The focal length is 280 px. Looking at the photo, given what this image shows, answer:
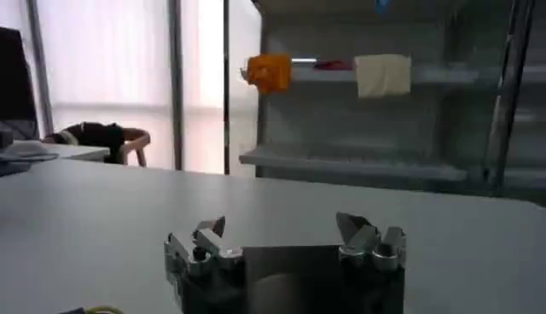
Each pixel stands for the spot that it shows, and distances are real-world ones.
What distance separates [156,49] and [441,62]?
1.756 metres

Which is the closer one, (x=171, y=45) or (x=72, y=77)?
(x=171, y=45)

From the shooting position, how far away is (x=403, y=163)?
119.2 cm

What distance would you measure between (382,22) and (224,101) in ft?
2.910

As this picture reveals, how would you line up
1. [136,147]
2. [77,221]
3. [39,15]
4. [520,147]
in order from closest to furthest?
[77,221], [520,147], [136,147], [39,15]

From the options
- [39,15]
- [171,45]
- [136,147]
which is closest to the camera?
[136,147]

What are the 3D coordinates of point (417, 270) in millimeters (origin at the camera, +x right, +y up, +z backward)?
(159, -121, -315)

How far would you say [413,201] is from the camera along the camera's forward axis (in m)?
0.538

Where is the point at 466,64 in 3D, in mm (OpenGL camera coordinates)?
(826, 426, -1216)

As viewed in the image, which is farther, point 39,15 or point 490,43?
point 39,15

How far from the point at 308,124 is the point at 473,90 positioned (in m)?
0.755

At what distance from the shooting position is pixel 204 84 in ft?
6.210

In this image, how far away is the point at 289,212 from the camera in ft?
1.557

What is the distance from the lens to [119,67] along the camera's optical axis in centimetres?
205.3

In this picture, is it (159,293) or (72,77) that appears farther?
(72,77)

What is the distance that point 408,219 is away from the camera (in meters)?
0.454

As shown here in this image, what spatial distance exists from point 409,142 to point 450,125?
0.648ft

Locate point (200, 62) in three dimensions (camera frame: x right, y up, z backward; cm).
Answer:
(-50.0, 66.2, -187.0)

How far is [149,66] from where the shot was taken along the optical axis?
1.983 m

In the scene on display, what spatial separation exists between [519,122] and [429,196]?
107.8 centimetres

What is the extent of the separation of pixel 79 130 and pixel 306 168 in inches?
61.35

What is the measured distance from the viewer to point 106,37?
202.4cm

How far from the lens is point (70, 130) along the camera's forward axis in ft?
5.911
